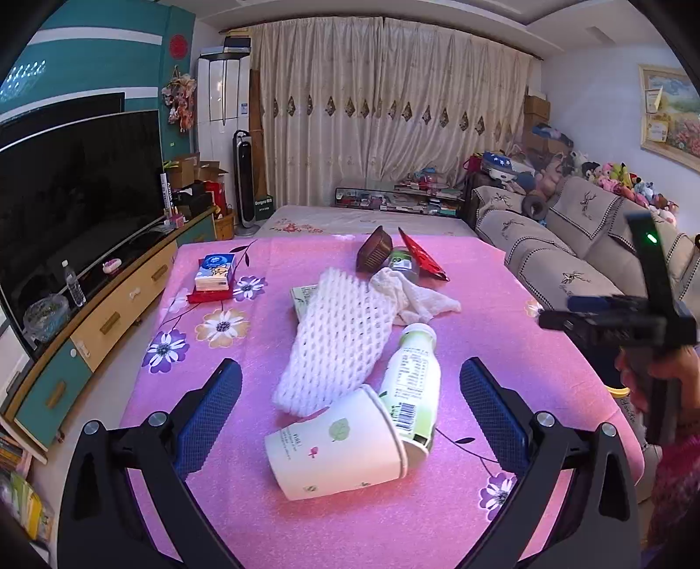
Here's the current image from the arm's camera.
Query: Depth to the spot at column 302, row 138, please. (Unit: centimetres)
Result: approx. 250.2 centimetres
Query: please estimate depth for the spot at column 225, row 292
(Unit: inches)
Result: approx. 14.2 inches
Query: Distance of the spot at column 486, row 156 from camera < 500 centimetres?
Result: yes
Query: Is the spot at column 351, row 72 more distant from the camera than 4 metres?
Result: no
